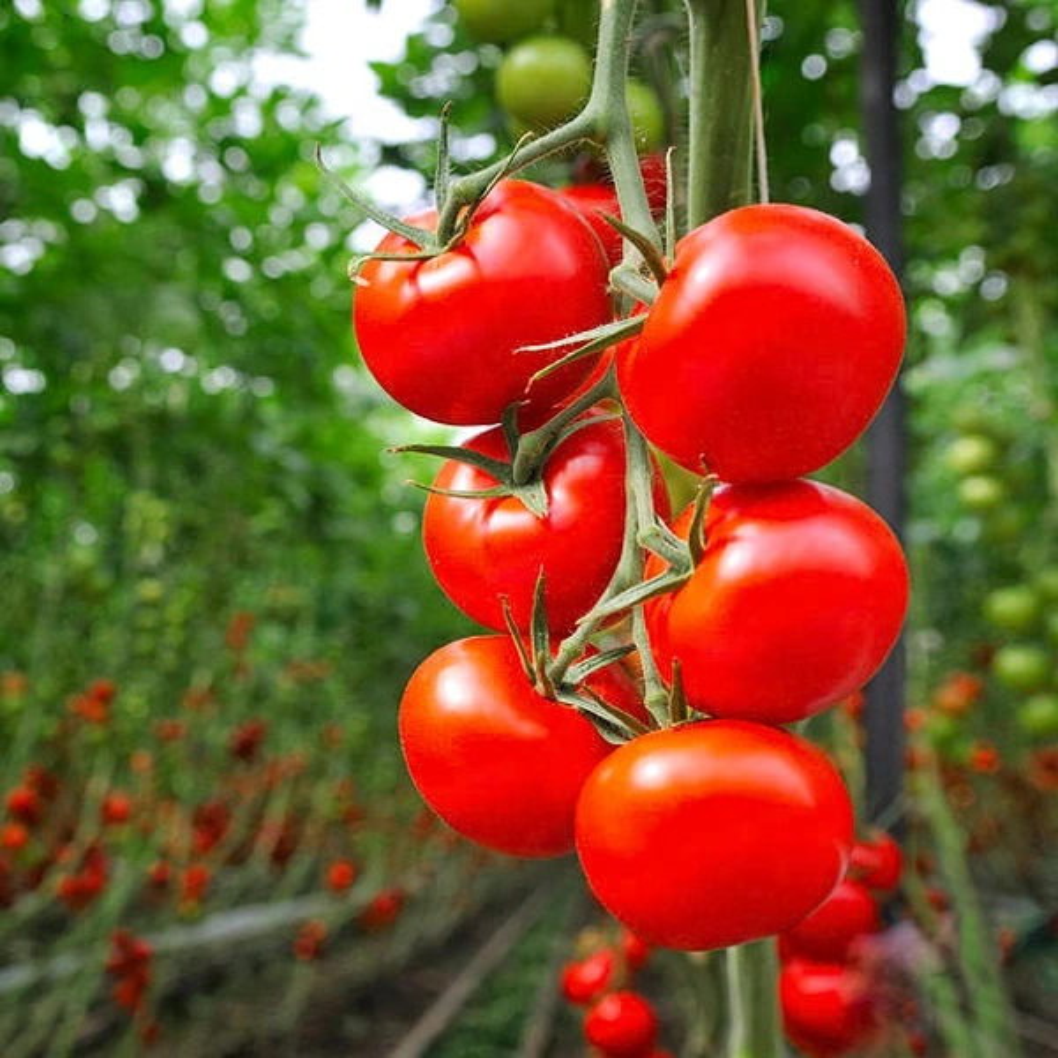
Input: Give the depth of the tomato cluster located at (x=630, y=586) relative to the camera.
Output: around 48.1 cm
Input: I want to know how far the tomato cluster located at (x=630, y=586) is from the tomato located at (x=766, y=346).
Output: around 7.5 cm
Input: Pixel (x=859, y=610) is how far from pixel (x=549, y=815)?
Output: around 10.8 cm
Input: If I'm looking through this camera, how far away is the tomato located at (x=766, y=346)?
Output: around 46.0 cm
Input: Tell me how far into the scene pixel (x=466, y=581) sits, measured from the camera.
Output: around 52.0 cm
